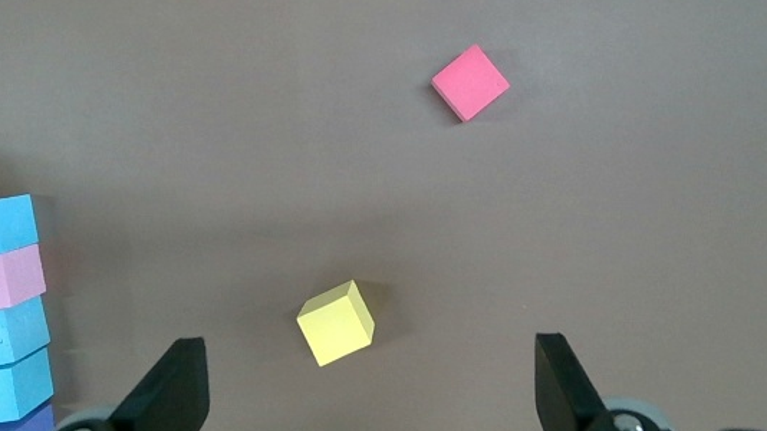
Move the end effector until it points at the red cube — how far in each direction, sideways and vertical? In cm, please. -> right: 7.7 centimeters, then up: 7.4 centimeters
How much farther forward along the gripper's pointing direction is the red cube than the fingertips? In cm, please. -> 43.4 centimeters
